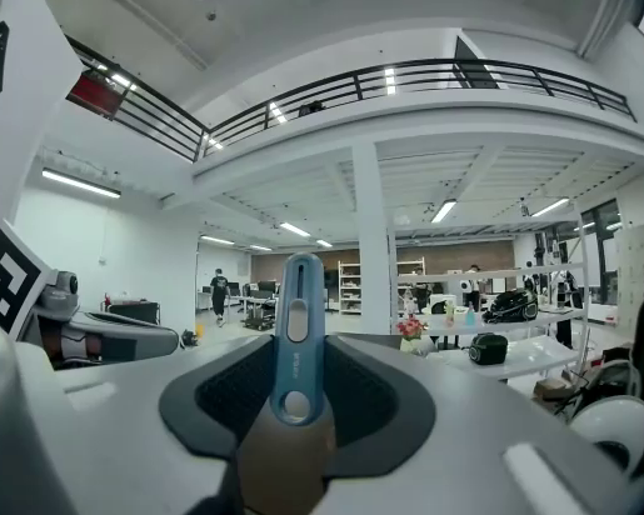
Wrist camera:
Camera-wise, the surface at <199, 271> or the surface at <353, 143>, which is closer? Tell me briefly.
That would be the surface at <353, 143>.

hey which is further back, the surface at <354, 290> or the surface at <275, 168>
Tell me briefly.
Looks like the surface at <354, 290>.

Depth of the surface at <161, 228> from the viewer, in m? Tell me briefly.
2.85 m, roughly.

how far apart the surface at <362, 105> and the surface at <275, 168>
[m] Tell me briefly.
The distance is about 1.06 m.

